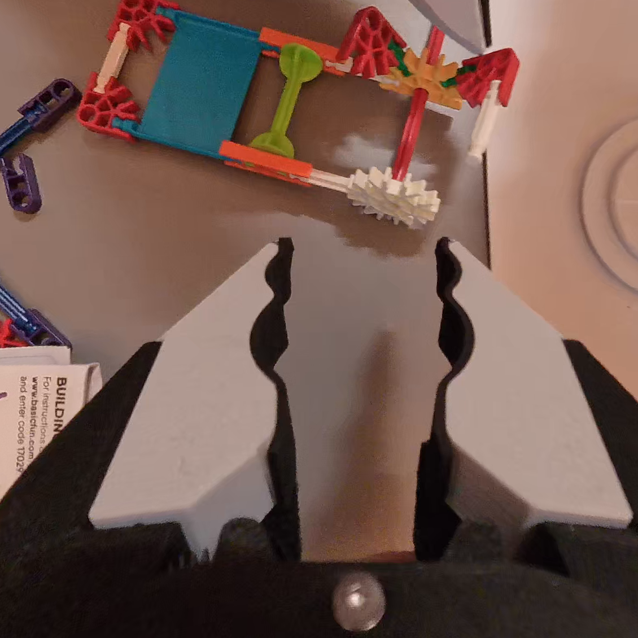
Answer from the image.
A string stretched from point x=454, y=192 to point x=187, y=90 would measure 12.4 cm.
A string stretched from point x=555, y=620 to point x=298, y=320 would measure 16.0 cm.
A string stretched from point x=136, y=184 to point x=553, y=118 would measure 18.9 cm.
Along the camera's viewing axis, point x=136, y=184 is 20.1 cm out.
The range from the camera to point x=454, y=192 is 19.9 cm.
